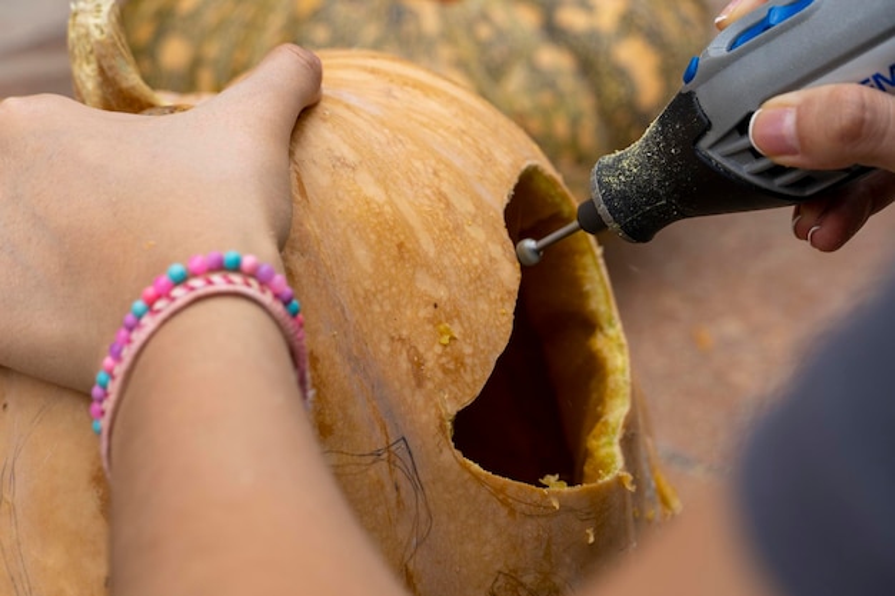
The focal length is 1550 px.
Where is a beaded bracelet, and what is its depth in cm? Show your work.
Pixel: (182, 296)
Edge pixels: (90, 393), (282, 276)
Apparent size = √((282 - 90)² + (393 - 276)²) = 225 px
True size ≈ 6.0 cm
Depth = focal length · true size / apparent size = 1550 · 6.0 / 225 = 41.3 cm
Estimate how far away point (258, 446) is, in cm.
39.4
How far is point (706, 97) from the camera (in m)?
0.464
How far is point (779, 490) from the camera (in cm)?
38.4
